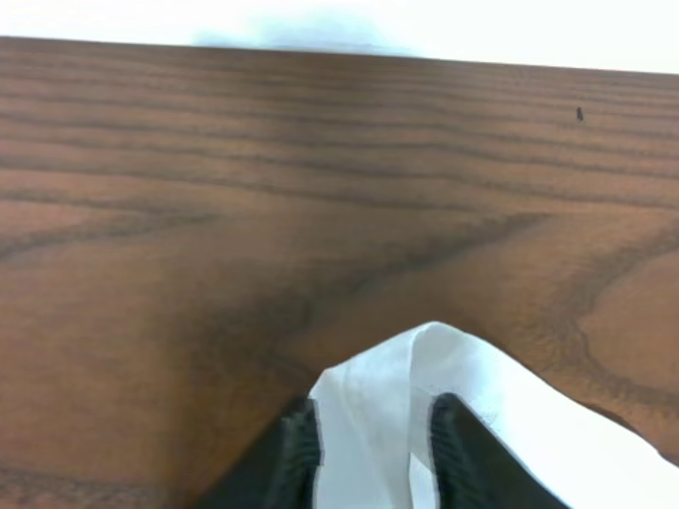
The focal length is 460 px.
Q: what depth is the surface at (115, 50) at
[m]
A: 0.162 m.
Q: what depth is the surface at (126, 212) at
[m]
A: 0.140 m.
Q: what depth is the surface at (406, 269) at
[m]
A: 0.141 m.
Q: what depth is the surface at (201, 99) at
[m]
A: 0.157 m.
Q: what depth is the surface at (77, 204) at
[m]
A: 0.140 m.
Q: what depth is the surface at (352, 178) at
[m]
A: 0.151 m.
